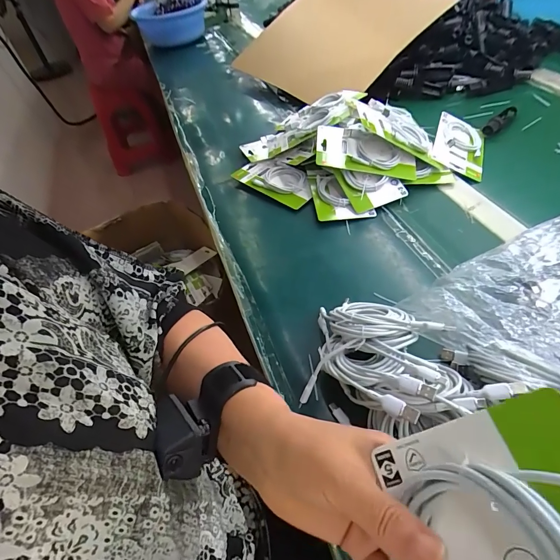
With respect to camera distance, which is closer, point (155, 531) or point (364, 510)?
point (364, 510)

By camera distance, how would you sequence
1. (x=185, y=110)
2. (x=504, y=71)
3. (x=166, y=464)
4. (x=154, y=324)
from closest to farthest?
(x=166, y=464) < (x=154, y=324) < (x=504, y=71) < (x=185, y=110)

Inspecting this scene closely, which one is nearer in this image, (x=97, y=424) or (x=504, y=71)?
(x=97, y=424)

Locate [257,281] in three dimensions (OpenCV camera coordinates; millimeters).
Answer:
(-40, 3, 620)

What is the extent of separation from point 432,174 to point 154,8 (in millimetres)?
1505

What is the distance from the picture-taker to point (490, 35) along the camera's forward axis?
0.845 m

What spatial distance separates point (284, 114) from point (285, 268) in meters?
0.486

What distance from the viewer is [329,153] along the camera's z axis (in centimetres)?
63.0

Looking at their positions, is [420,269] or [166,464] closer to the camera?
[166,464]

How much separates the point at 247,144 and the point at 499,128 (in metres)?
0.523

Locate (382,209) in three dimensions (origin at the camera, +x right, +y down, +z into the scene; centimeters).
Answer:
(17.5, -12.0, 60.0)

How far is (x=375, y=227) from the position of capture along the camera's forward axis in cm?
59.1

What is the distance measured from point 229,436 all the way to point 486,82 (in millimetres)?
944

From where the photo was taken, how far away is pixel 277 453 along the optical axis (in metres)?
0.211

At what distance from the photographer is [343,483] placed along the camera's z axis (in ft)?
0.593

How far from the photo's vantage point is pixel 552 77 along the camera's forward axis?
850 millimetres

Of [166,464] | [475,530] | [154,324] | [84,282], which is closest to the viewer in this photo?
[475,530]

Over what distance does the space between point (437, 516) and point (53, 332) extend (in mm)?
226

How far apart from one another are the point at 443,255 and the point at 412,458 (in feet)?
1.317

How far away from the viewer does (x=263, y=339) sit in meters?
0.476

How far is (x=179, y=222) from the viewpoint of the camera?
3.718 feet

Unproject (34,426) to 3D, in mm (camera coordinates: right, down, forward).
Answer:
(-130, 78, 186)

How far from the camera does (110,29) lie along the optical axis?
70.82 inches
